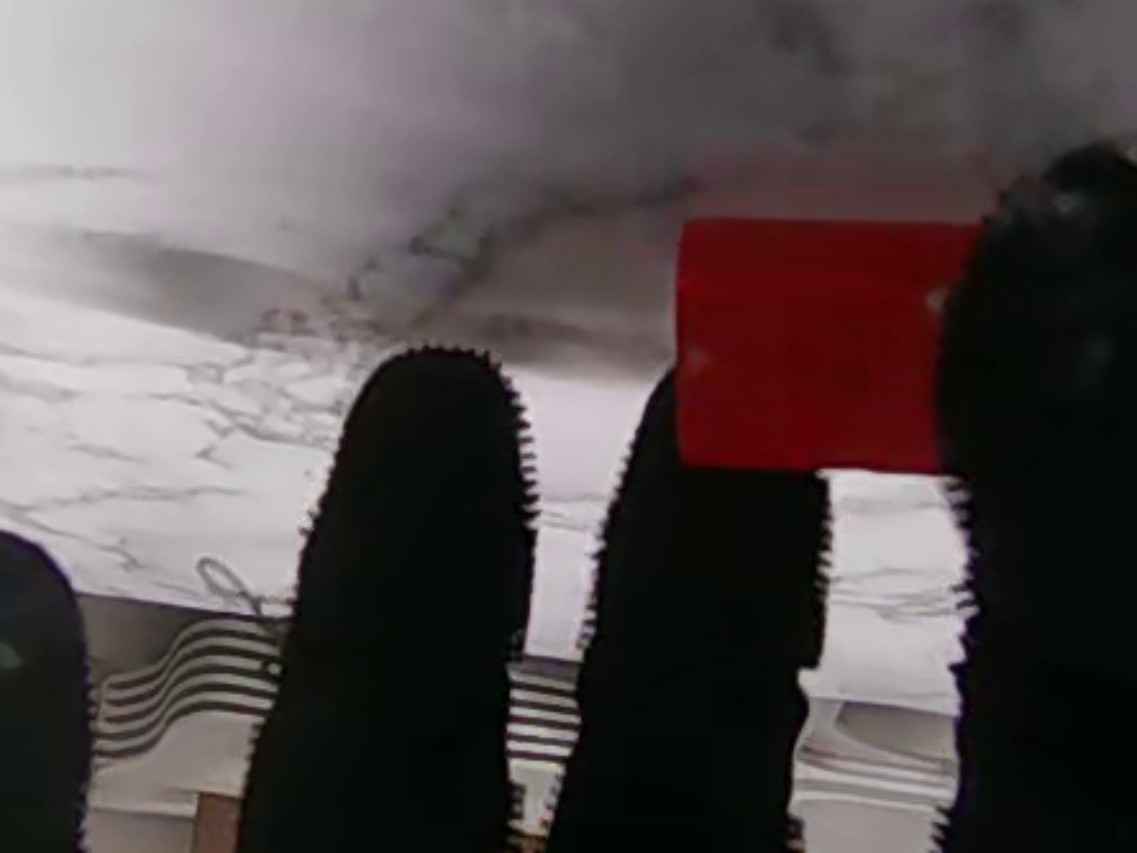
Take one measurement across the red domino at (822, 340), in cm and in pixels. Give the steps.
Actual size: about 1.8 cm
Edge pixels: (818, 470), (827, 221)
Size in pixels = sqrt((827 - 818)^2 + (470 - 221)^2) = 249 px
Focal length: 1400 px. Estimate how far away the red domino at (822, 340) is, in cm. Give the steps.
Distance = focal length * actual size / size in pixels = 1400 * 1.8 / 249 = 10.1 cm
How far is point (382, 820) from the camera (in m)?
0.093
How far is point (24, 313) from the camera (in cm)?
14.7
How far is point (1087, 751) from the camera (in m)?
0.103
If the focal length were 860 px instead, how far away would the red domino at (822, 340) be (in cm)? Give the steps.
Distance = focal length * actual size / size in pixels = 860 * 1.8 / 249 = 6.2 cm
